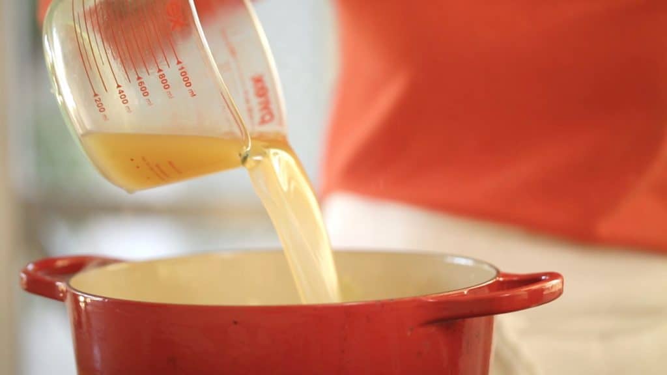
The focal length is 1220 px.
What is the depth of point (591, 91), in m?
0.935
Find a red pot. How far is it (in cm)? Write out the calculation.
Position in the image: (284, 327)
Opposite edges: (25, 288), (557, 295)
Size in the image = √((557 − 25)² + (295 − 288)²) = 532 px
Physical size ≈ 29.7 cm
Depth = focal length × physical size / size in the image = 1220 × 29.7 / 532 = 68.1 cm
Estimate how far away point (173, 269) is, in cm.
83.4
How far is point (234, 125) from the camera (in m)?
0.764
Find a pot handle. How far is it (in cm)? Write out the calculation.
Position in the image: (500, 296)
Opposite edges: (426, 319), (561, 283)
Size in the image = √((561 − 426)² + (319 − 283)²) = 140 px
Physical size ≈ 7.7 cm
Depth = focal length × physical size / size in the image = 1220 × 7.7 / 140 = 67.1 cm
